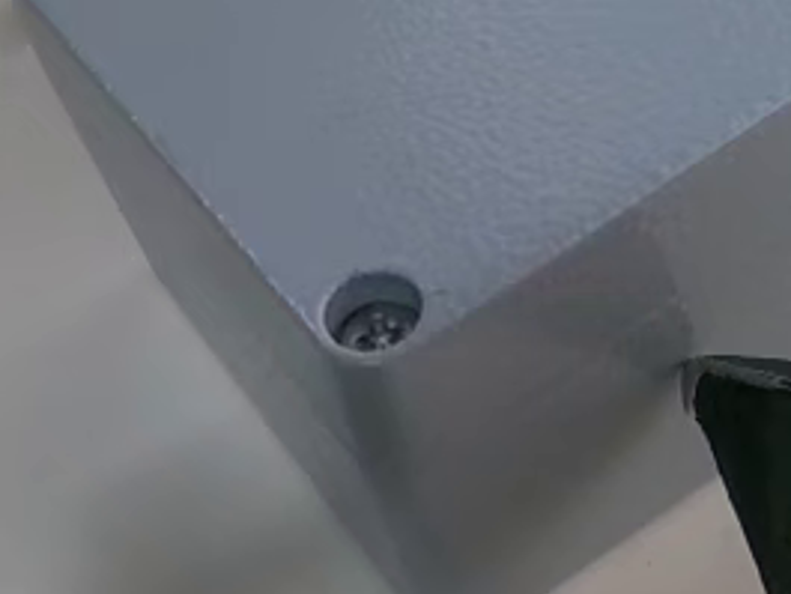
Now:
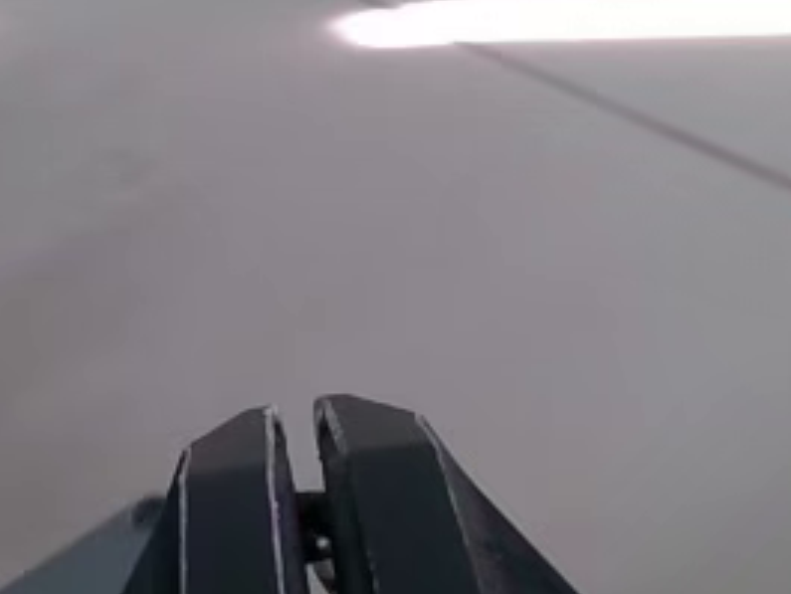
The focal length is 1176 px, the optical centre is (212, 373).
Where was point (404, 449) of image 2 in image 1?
on the gripper
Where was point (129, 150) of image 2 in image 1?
out of view
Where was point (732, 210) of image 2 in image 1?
out of view
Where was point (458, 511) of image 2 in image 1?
on the gripper
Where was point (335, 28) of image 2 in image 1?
out of view
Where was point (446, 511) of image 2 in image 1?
on the gripper
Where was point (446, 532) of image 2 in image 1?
on the gripper
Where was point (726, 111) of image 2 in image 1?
out of view
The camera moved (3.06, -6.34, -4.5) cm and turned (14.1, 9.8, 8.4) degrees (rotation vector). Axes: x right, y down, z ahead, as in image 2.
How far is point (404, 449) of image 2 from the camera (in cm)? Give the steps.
Match in image 1: it moves with the camera, so can't triangulate
Estimated depth ≈ 8.1 cm
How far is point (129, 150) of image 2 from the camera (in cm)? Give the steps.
Match in image 1: out of view, so can't triangulate
Estimated depth ≈ 36.0 cm
